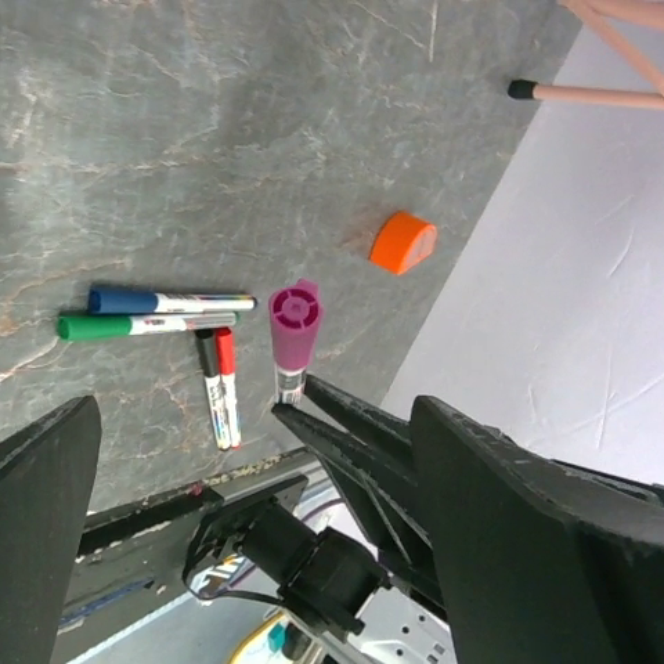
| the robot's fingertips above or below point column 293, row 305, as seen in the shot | below |
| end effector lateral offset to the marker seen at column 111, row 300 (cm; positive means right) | -7.0 |
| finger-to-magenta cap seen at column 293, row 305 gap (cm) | 2.8 |
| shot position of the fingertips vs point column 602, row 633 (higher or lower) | higher |
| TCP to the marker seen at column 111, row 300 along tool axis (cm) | 11.5 |
